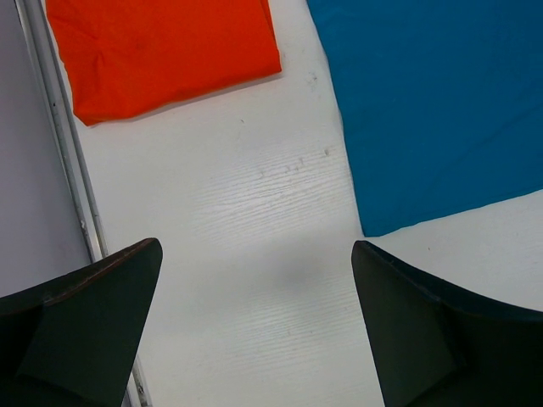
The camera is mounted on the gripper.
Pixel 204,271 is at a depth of 380 mm.
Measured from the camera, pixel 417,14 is 364 mm away.
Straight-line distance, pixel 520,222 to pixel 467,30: 217 mm.
